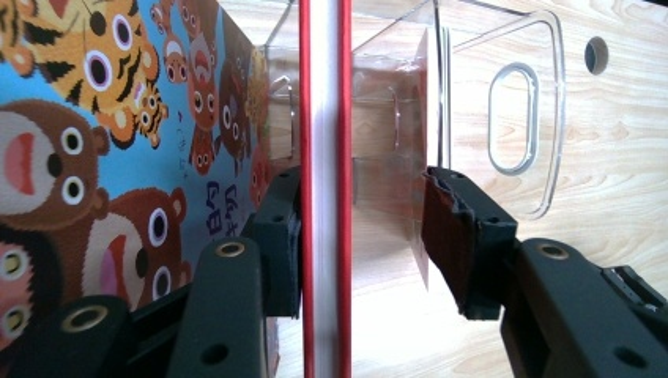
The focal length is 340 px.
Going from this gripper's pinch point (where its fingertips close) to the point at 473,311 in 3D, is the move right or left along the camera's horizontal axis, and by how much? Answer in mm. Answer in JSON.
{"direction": "right", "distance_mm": 25}

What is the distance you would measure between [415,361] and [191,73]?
377 mm

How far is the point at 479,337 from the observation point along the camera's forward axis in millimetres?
417

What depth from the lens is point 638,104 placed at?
0.499 m

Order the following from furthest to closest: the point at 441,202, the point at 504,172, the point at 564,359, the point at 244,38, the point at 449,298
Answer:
the point at 449,298, the point at 504,172, the point at 244,38, the point at 441,202, the point at 564,359

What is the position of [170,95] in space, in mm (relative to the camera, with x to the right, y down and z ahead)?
(-54, -31, 112)

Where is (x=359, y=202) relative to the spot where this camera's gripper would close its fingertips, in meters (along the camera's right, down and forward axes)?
(0.016, 0.006, 0.224)

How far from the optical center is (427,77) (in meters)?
0.217

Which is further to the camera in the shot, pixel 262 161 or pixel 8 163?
pixel 262 161

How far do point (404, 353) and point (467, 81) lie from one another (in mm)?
309

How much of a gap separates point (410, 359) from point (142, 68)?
1.274 feet

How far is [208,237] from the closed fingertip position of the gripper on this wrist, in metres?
0.071

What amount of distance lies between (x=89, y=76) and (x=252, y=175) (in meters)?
0.154

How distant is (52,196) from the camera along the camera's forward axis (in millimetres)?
64

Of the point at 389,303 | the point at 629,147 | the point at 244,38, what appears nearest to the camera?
the point at 244,38

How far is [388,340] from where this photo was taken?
36.6 centimetres

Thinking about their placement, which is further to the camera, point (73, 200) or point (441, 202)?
point (441, 202)

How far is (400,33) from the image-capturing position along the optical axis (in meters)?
0.266

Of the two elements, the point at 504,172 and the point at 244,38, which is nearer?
the point at 244,38

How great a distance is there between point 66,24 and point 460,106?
36.8 centimetres

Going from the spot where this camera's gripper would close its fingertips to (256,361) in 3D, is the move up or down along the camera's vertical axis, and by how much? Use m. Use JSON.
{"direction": "down", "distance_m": 0.016}

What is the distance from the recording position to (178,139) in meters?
0.118

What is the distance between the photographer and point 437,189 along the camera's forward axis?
0.098 metres

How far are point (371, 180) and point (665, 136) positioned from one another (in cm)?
52.2

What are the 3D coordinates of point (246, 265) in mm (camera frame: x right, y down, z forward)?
(-17, 15, 67)

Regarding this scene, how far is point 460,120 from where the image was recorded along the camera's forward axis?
14.86 inches

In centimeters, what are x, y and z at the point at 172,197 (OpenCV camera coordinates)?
(-5.3, 0.3, 11.2)
